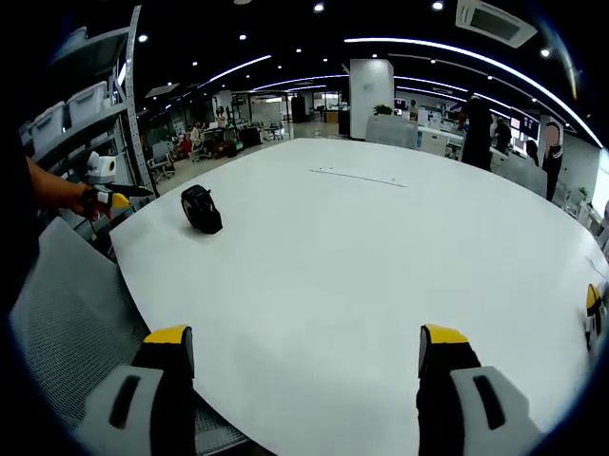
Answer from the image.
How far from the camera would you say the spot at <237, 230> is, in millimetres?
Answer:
About 361 mm
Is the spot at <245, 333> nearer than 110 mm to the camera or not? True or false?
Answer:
False
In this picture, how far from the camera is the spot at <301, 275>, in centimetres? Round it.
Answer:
About 26 cm
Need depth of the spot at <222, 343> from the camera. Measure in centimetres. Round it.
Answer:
About 18 cm
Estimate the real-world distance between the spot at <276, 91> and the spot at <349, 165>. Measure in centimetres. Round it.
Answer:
About 622 cm
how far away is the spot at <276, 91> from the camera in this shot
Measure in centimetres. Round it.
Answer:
About 505 cm
